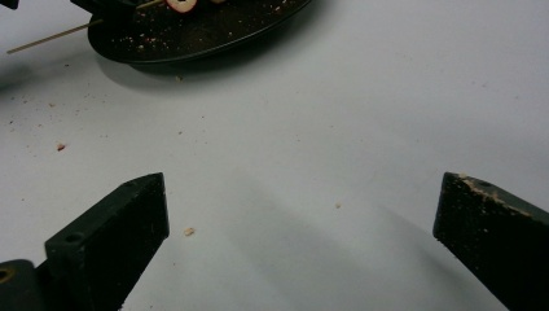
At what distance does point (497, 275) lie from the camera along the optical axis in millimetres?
66

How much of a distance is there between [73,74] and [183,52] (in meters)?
0.12

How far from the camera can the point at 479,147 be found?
12.8cm

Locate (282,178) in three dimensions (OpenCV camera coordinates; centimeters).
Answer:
(0.4, 1.1, 13.9)

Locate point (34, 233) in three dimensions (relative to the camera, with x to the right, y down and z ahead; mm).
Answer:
(-126, 41, 147)

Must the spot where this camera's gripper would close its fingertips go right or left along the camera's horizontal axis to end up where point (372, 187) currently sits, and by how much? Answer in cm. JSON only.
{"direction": "right", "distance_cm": 3.6}

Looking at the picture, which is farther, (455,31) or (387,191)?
(455,31)

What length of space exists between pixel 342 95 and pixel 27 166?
20.3 centimetres

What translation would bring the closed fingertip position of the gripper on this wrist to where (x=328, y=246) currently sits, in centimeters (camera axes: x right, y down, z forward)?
(1.3, 3.1, 0.3)

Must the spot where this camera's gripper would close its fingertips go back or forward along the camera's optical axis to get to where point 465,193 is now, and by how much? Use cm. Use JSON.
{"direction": "back", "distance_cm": 3.9}

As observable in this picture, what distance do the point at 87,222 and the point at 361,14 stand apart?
0.22 meters

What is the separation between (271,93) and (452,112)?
0.328 feet

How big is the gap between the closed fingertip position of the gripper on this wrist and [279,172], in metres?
0.03

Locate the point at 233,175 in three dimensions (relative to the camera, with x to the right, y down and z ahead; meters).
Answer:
(-0.021, 0.011, 0.145)

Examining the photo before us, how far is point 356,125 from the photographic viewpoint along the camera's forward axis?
5.88 inches

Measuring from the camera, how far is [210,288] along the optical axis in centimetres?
11.5

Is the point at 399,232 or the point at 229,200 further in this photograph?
the point at 229,200

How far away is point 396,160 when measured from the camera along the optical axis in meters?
0.13

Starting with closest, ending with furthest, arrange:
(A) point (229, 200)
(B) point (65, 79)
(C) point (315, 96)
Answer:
(A) point (229, 200) < (C) point (315, 96) < (B) point (65, 79)

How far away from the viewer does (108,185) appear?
157 mm

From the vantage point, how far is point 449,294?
0.321 ft

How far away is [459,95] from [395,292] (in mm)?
108

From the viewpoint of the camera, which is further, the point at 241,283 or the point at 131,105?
the point at 131,105

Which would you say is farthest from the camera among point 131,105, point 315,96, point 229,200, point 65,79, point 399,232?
point 65,79

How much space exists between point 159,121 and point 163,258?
0.299ft

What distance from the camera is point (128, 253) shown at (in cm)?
6.8

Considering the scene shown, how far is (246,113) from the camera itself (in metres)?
0.17
